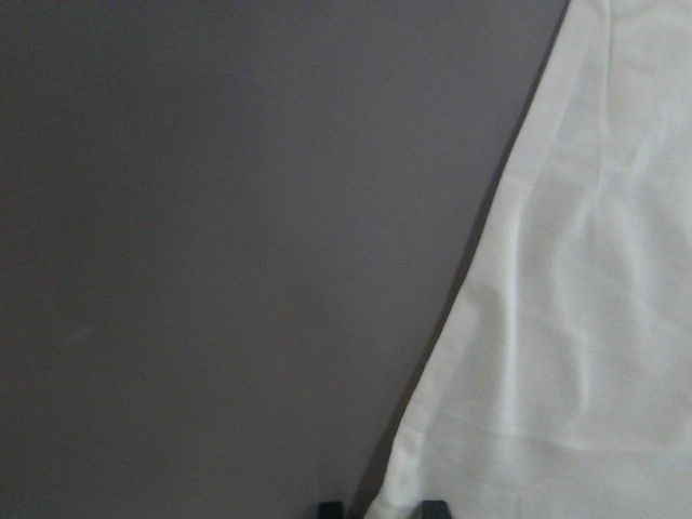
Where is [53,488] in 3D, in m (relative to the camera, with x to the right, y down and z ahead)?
(-0.088, 0.068, 0.150)

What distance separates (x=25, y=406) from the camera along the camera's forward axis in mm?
149

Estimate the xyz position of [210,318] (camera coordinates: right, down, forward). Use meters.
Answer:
(-0.040, 0.017, 0.149)

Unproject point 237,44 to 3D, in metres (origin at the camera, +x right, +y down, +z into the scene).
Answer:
(-0.032, -0.064, 0.148)

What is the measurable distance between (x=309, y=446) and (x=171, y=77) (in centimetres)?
11.7

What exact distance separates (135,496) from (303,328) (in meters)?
0.071

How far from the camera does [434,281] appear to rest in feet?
0.489

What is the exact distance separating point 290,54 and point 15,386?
0.128m

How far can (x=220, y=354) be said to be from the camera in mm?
149

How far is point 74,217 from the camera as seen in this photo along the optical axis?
5.85 inches

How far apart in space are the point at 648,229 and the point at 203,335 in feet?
0.440

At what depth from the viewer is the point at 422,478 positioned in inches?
5.81

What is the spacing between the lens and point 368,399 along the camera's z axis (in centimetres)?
15.0

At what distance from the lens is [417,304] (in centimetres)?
14.9

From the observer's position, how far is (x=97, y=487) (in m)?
0.150

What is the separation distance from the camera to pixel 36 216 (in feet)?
0.487

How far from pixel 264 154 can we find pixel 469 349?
3.29 inches

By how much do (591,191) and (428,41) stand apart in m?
0.065
